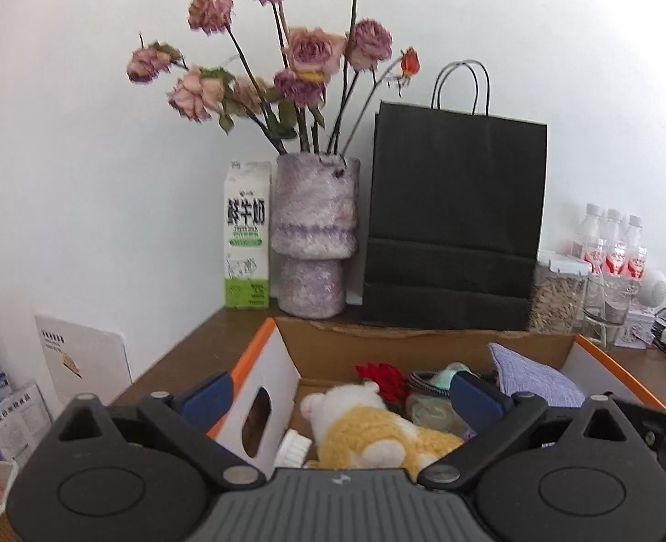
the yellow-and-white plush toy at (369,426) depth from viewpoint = 17.9 centimeters
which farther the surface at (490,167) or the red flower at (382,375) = the surface at (490,167)
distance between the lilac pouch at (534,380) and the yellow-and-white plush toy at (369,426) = 14.2 centimeters
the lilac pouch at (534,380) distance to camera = 22.2 centimeters
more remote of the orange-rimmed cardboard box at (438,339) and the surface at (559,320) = the surface at (559,320)
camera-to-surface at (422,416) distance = 24.7 centimeters
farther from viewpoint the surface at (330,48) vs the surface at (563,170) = the surface at (563,170)
